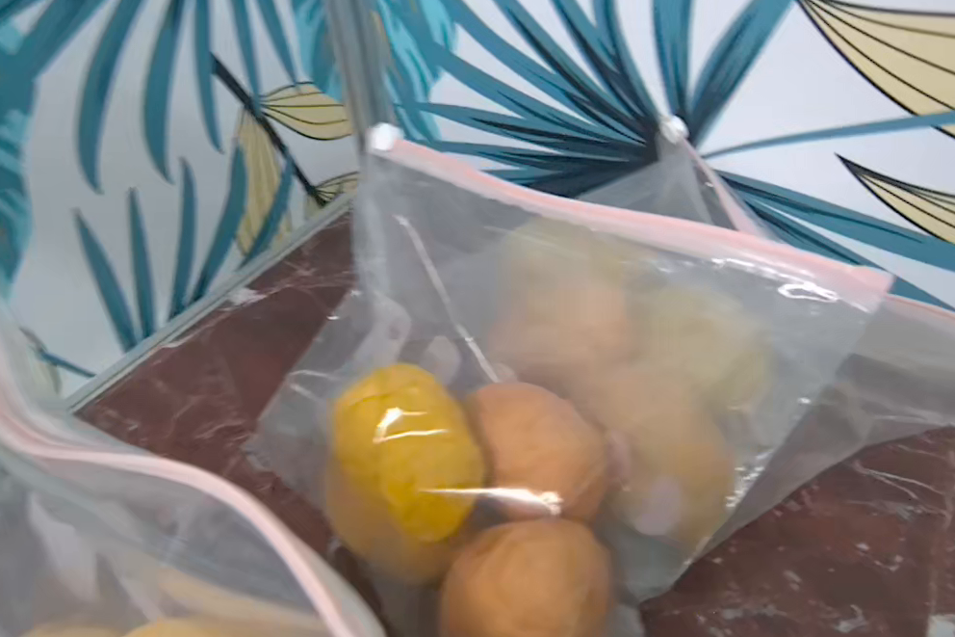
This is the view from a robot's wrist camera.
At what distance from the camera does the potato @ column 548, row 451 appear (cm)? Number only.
27.3
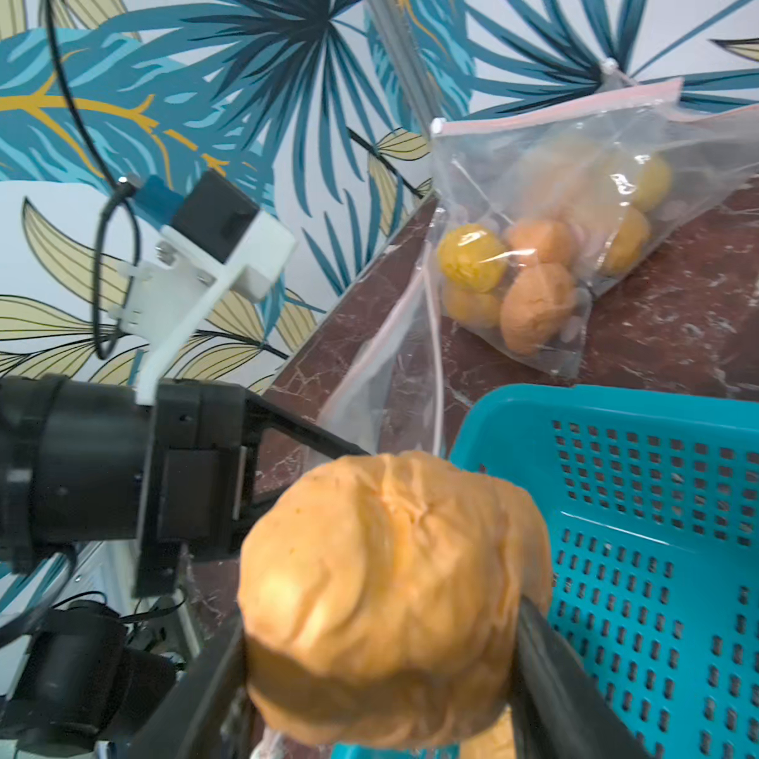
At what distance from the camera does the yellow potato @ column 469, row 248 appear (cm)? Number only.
39.0
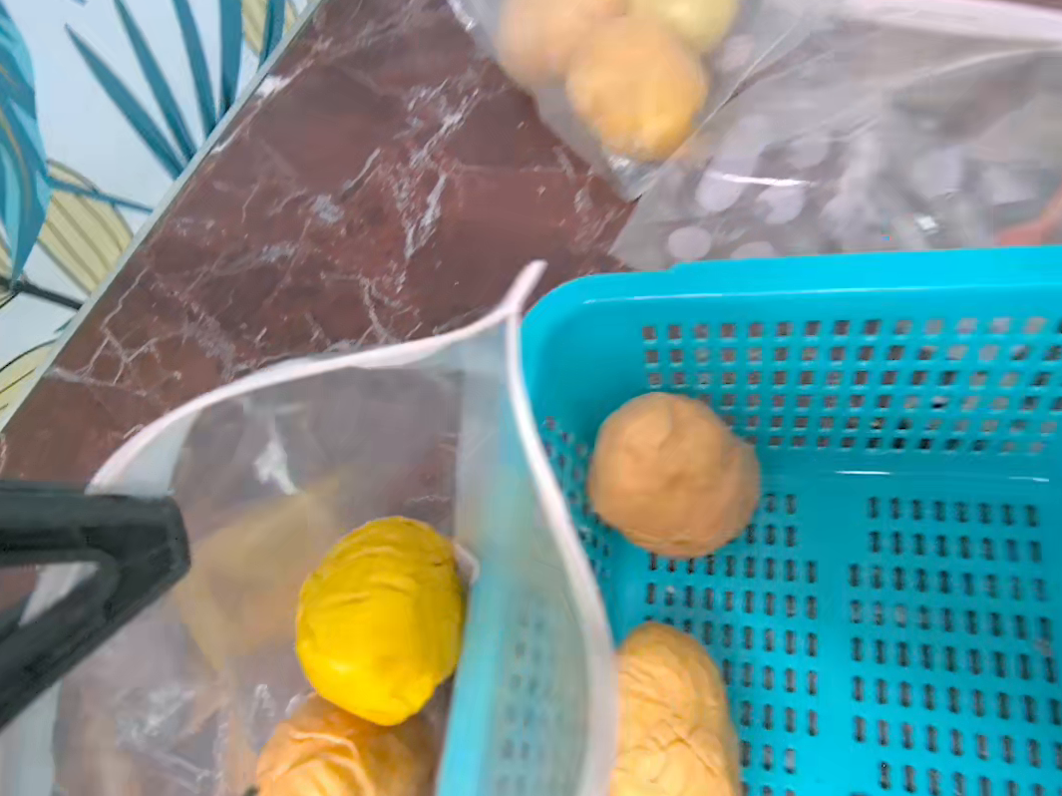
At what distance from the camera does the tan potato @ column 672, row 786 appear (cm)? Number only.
24.1
